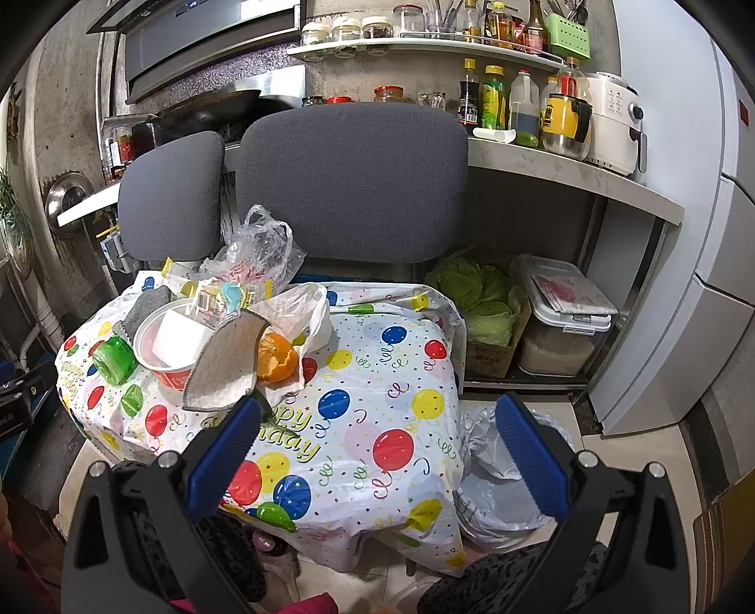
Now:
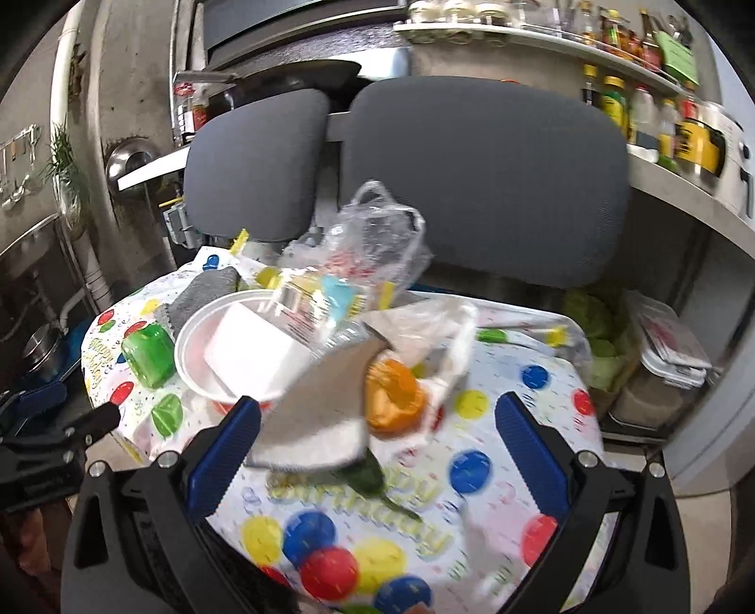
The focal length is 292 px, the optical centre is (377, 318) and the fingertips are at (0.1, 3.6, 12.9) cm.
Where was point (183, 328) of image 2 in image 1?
[136, 334]
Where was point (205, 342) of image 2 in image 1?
[153, 341]
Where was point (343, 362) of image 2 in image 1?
[235, 338]
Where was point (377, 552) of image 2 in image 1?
[271, 461]
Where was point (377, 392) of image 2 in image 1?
[271, 357]
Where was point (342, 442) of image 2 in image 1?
[242, 389]
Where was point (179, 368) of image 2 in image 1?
[140, 360]
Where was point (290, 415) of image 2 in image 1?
[207, 375]
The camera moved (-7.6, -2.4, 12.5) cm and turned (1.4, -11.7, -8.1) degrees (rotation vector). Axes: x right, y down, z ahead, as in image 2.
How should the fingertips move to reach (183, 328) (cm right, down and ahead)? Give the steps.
Match in image 1: (136, 334)
Lens distortion: too large to triangulate
Depth by eye ≈ 23.2 cm
Right of the camera ≈ -18.3 cm
Down from the camera ≈ 1.0 cm
Offset = (right, down, depth) − fingertips = (-18.3, 1.0, 23.2) − (0.1, 3.6, 12.9) = (-18.4, -2.6, 10.3) cm
Would the fingertips close on that exact spot? no
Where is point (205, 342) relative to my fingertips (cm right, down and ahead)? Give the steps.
Match in image 1: (153, 341)
Lens distortion: too large to triangulate
Depth by eye ≈ 25.7 cm
Right of the camera ≈ -17.2 cm
Down from the camera ≈ 2.4 cm
Offset = (right, down, depth) − fingertips = (-17.2, 2.4, 25.7) − (0.1, 3.6, 12.9) = (-17.3, -1.2, 12.8) cm
Would the fingertips close on that exact spot? no
